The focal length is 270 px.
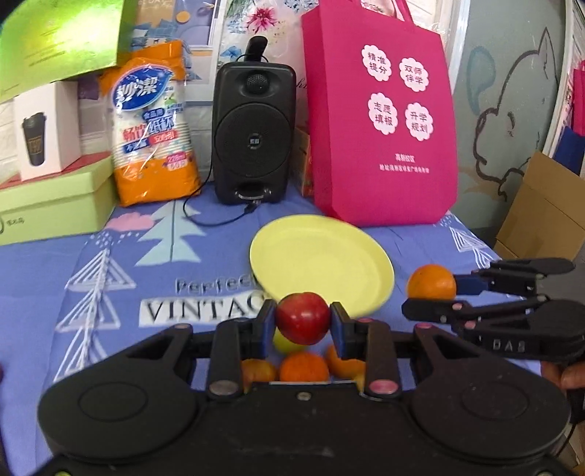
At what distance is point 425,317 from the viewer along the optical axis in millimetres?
186

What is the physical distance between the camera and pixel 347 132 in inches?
14.83

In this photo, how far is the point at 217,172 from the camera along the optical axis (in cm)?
40.7

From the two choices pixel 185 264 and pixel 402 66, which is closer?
pixel 185 264

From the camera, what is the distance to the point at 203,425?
0.151ft

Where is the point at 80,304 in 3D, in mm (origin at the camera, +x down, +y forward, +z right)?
(71, 229, -251)

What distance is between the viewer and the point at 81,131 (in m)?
0.355

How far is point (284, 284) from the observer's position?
31.7cm

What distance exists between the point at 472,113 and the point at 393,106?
18.02 inches

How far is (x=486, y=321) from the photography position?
0.141 metres

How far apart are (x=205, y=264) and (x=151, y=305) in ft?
0.297

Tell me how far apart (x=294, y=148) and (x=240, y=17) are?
285 mm

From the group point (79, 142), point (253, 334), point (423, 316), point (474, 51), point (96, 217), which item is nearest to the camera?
point (253, 334)

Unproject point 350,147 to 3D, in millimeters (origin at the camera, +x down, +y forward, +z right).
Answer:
(-139, 382, 72)

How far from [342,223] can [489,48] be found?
75.7cm

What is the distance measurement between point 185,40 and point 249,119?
217mm

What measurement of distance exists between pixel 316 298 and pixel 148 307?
20.6cm

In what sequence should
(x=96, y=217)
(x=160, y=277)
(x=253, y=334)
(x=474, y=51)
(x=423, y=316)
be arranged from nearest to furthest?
(x=253, y=334)
(x=423, y=316)
(x=160, y=277)
(x=96, y=217)
(x=474, y=51)

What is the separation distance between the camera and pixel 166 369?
0.061 meters

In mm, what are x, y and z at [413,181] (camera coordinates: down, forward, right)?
(-107, 450, 198)

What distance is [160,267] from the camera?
0.308 meters

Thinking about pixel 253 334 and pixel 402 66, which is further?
pixel 402 66

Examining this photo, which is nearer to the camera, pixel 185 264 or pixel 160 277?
pixel 160 277
